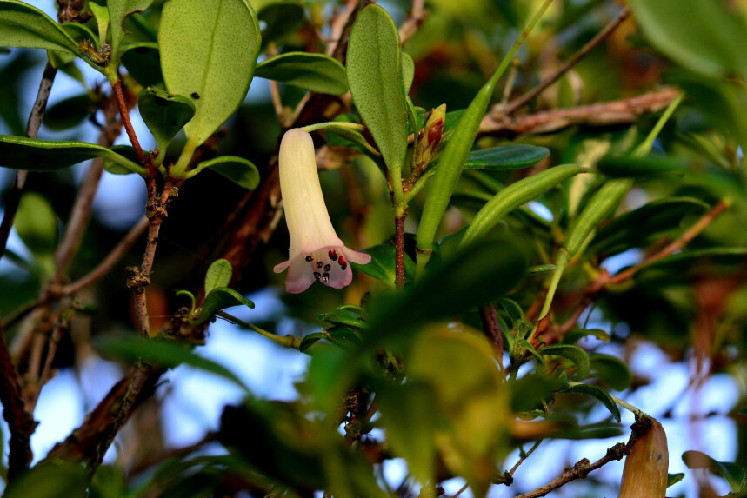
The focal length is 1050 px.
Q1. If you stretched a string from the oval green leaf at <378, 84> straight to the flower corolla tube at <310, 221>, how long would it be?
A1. About 3.3 cm

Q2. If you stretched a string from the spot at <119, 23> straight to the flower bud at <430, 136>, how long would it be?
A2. About 6.7 cm

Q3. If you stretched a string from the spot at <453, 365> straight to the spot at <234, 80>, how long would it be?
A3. About 7.4 cm

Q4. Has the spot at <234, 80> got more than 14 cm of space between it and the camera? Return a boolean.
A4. True

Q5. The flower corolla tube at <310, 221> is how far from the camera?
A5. About 21.1 cm

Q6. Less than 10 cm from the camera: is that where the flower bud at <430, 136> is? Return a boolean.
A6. False

